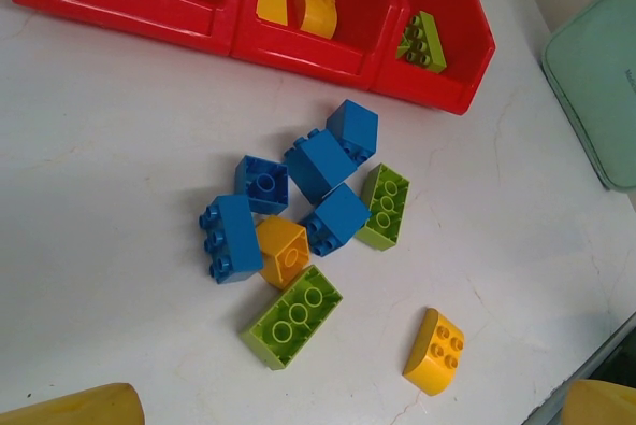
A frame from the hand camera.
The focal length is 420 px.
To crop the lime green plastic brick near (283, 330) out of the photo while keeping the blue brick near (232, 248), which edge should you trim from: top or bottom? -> bottom
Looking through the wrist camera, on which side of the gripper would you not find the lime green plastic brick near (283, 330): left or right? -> right
